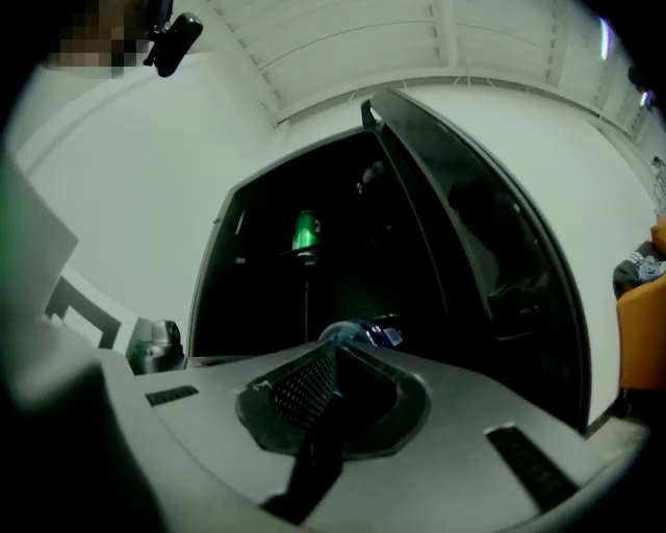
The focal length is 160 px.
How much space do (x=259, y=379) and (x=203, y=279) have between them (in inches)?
9.83

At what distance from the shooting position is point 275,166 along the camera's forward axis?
26.1cm

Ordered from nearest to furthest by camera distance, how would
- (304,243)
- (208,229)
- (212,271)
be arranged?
(212,271) < (304,243) < (208,229)

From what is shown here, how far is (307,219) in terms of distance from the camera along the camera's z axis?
1.076 ft

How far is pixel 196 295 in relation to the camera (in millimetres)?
205

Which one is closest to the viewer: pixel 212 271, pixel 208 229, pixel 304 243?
pixel 212 271

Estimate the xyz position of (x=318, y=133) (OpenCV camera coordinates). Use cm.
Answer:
(-14.6, -101.9, 102.4)

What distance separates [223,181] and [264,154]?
60.2 cm

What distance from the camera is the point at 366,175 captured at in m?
0.22

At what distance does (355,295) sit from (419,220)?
33.0 centimetres

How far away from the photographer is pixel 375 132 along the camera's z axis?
7.78 inches

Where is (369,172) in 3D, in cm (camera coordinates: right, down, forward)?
(4.8, -13.6, 21.2)

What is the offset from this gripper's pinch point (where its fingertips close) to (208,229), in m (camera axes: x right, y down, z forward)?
(-0.592, -0.212, 0.497)

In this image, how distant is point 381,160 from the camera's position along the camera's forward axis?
204 millimetres

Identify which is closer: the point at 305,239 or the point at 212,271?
the point at 212,271

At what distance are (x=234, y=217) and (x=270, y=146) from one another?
133.5 cm

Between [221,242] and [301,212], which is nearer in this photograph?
[221,242]

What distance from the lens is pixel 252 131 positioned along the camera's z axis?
0.95m

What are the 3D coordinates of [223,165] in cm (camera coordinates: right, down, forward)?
(-65.7, -56.8, 69.9)

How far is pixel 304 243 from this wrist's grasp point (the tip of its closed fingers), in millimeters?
230

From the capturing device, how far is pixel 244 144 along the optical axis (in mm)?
862

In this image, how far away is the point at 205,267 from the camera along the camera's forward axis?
8.74 inches

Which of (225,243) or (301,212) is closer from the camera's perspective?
(225,243)

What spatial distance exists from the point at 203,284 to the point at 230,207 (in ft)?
0.55

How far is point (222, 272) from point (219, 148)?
36.91 inches
